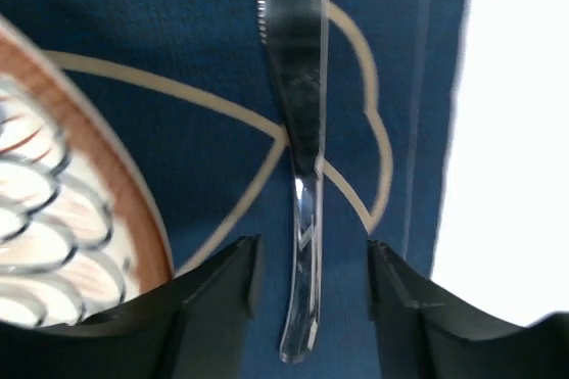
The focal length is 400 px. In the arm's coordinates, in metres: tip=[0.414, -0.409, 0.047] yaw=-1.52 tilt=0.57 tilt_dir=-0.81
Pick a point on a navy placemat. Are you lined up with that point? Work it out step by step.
Navy placemat: at (169, 15)
Going straight down, the gripper lands at: (287, 216)
Gap right in the image ~ -0.033 m
Gap up in the image ~ 0.079 m
Image right, in the arm's axes = (cos(yaw), sin(yaw)) = (cos(-1.52), sin(-1.52)) = (0.051, -0.999)
Image up, in the arm's axes = (-sin(yaw), cos(yaw)) = (0.999, 0.051)
Move = gap right * image right + gap up * image up = -0.033 * (0.051, -0.999) + 0.079 * (0.999, 0.051) = (0.077, 0.037) m
New position = tip + move = (0.414, -0.409) + (0.077, 0.037) = (0.491, -0.372) m
Length of the move = sqrt(0.077**2 + 0.037**2) = 0.085 m
Lined up (within 0.02 m)? 0.085 >= 0.02, so no
